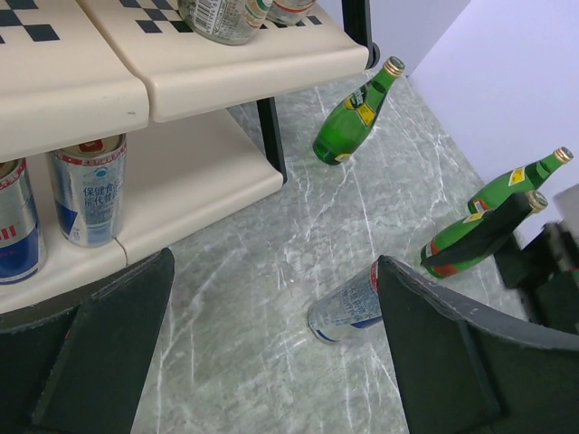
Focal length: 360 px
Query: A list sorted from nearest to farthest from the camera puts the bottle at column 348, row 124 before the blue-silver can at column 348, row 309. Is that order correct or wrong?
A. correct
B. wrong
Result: B. wrong
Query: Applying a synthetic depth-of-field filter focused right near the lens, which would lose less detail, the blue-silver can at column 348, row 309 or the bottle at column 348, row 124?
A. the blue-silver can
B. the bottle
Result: A. the blue-silver can
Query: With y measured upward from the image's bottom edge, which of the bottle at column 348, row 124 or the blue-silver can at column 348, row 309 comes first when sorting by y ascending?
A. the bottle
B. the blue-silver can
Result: B. the blue-silver can
